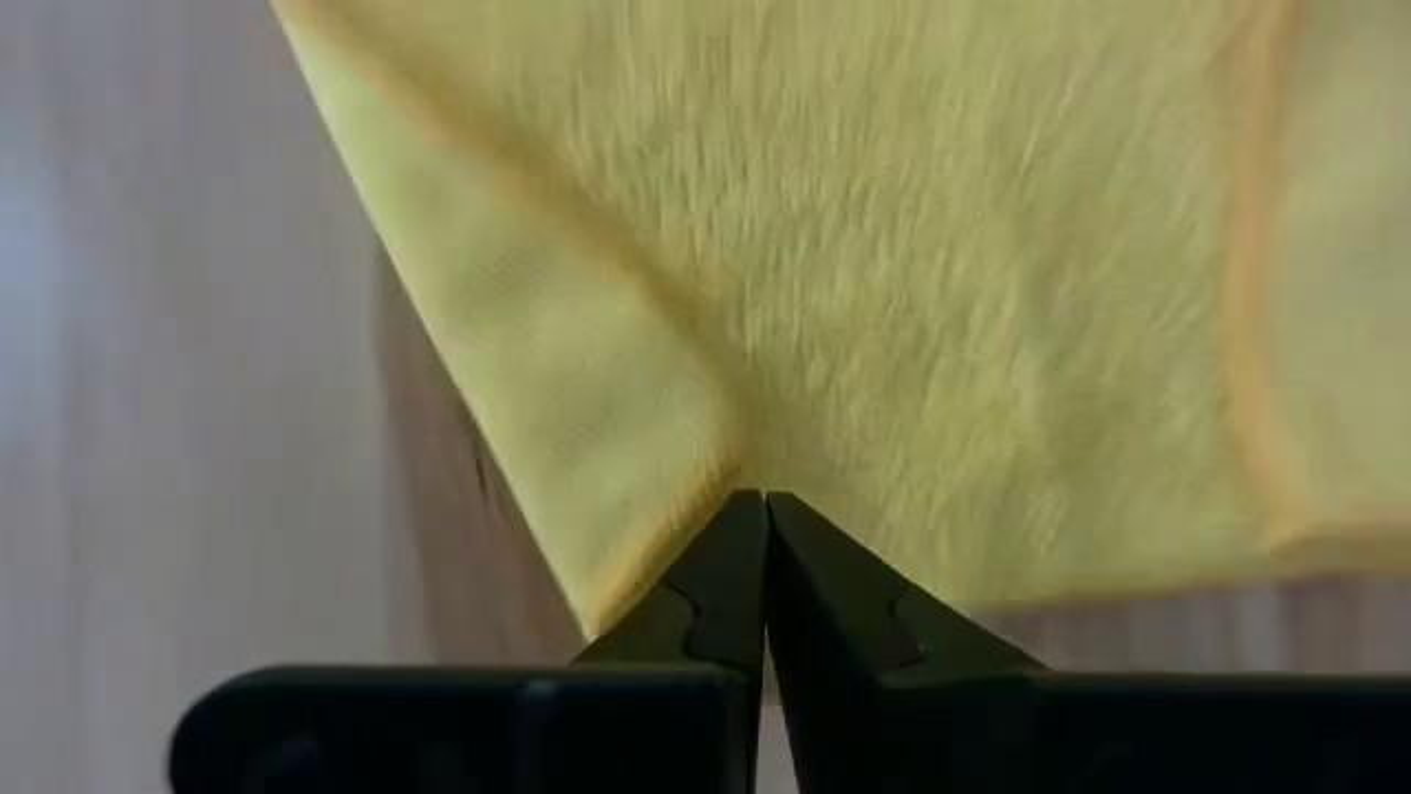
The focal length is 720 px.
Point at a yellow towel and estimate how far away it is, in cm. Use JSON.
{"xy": [830, 250], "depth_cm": 14.4}
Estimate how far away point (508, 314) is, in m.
0.140
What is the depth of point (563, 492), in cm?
13.6
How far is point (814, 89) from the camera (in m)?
0.147
